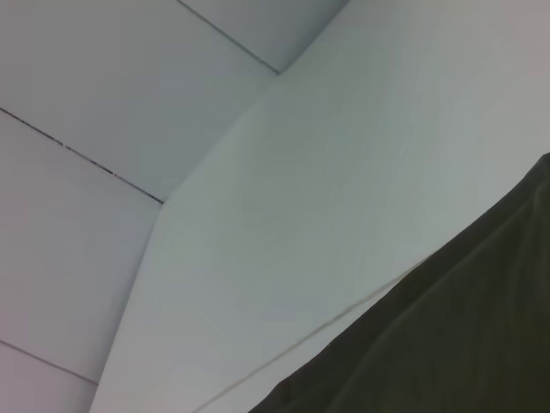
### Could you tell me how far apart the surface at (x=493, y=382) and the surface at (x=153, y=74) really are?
839 millimeters

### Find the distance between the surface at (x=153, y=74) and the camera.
1055 millimeters

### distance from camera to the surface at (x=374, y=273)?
504 millimeters

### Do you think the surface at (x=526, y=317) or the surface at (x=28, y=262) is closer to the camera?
the surface at (x=526, y=317)

